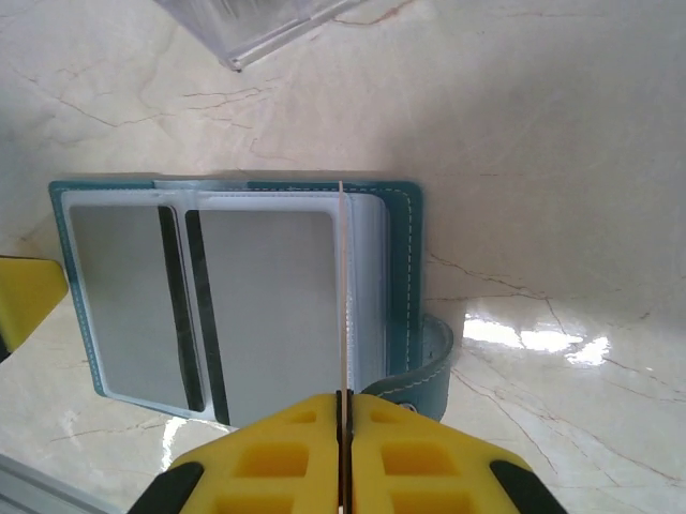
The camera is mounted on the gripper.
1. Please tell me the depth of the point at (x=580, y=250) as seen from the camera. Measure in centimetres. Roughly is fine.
11 cm
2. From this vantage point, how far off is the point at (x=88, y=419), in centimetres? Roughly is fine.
23 cm
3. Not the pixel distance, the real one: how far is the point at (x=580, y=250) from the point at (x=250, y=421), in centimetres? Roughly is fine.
13 cm
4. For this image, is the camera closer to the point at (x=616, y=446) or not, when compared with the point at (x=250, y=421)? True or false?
true
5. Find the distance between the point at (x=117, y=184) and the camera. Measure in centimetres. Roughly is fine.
17 cm
